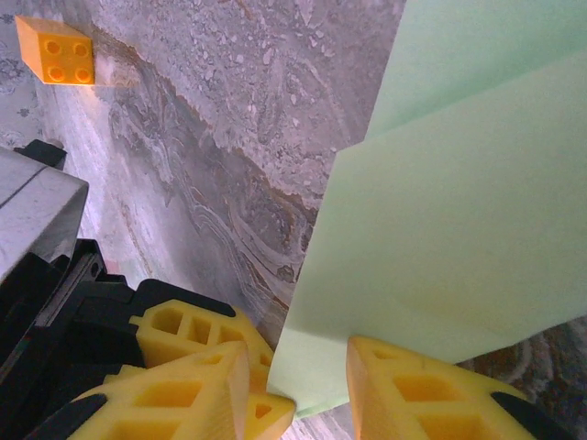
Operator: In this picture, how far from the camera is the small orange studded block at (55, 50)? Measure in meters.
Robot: approximately 0.235 m
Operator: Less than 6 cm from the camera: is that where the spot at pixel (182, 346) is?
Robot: no
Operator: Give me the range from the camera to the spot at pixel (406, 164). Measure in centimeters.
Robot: approximately 6.7 cm
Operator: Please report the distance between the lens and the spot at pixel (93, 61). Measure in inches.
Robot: approximately 9.9 in
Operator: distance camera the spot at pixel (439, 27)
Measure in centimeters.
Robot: approximately 6.7 cm
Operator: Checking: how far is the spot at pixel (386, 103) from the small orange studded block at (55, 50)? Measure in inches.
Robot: approximately 10.0 in
